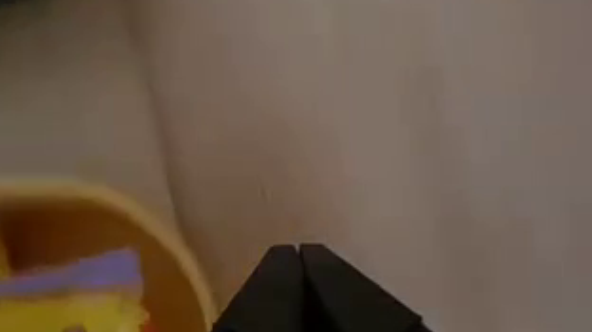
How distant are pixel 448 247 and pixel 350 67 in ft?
0.18

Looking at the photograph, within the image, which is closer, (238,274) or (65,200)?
(65,200)

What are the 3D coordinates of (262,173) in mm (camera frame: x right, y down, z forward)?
(-9, 2, 163)

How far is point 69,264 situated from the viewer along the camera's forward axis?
5.43 inches

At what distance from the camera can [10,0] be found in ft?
0.52

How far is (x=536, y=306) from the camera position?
16.5 centimetres

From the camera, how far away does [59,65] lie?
16.1cm

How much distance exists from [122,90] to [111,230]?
41 millimetres

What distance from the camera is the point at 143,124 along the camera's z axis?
162mm

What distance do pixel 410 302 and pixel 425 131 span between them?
1.76 inches

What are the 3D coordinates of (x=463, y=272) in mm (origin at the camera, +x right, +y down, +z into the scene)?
(43, 28, 164)

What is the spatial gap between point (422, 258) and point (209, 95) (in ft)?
0.23

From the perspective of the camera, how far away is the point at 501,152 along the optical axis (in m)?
0.17

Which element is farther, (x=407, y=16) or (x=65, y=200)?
(x=407, y=16)

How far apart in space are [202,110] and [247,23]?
2.6 cm

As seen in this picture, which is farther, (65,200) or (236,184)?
(236,184)

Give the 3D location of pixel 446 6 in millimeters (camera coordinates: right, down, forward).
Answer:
(39, -42, 166)

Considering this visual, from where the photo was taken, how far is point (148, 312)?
14.1 cm

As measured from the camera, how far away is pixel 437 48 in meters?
0.17

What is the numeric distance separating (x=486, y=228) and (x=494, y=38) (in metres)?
0.05

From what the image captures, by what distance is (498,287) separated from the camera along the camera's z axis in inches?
6.49
